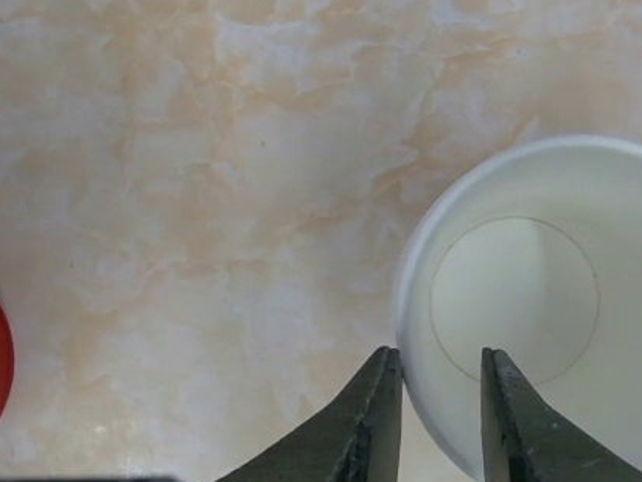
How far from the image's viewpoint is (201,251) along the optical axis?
1.005 feet

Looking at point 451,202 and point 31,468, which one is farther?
point 31,468

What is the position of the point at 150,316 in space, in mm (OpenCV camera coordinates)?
(-73, 33, 308)

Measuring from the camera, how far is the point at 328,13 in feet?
0.997

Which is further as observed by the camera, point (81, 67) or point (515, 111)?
point (81, 67)

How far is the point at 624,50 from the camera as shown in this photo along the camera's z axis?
0.944 feet

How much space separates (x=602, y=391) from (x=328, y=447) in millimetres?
130

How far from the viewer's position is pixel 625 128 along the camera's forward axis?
0.939 ft

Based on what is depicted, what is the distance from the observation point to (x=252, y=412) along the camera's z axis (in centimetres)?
30.1

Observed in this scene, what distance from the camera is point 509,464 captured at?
95 mm

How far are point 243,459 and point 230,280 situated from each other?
79 mm

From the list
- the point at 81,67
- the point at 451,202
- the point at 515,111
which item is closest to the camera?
the point at 451,202

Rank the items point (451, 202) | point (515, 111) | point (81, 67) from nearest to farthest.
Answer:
point (451, 202) < point (515, 111) < point (81, 67)

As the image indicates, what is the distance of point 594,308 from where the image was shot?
212 mm

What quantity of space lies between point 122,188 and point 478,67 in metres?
0.164

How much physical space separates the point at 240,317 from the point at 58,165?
0.102m

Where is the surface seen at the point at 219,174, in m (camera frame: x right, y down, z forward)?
(-0.042, -0.028, 0.307)

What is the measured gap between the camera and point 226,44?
309mm

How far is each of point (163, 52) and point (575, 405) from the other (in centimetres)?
22.8

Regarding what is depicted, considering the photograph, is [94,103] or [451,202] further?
[94,103]

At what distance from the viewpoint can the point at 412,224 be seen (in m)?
0.296

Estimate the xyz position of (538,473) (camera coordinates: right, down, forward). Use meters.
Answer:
(0.026, 0.028, 0.076)

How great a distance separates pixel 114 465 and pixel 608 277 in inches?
8.90
